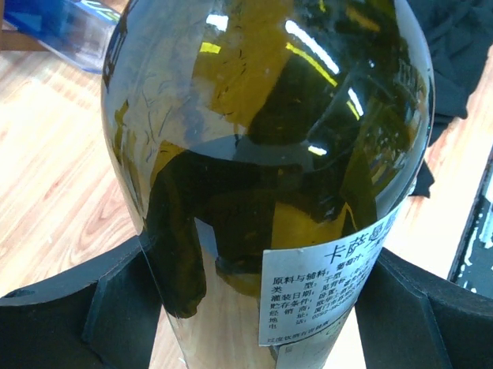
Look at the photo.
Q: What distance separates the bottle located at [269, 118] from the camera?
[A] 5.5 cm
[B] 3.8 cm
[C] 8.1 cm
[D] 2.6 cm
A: [A] 5.5 cm
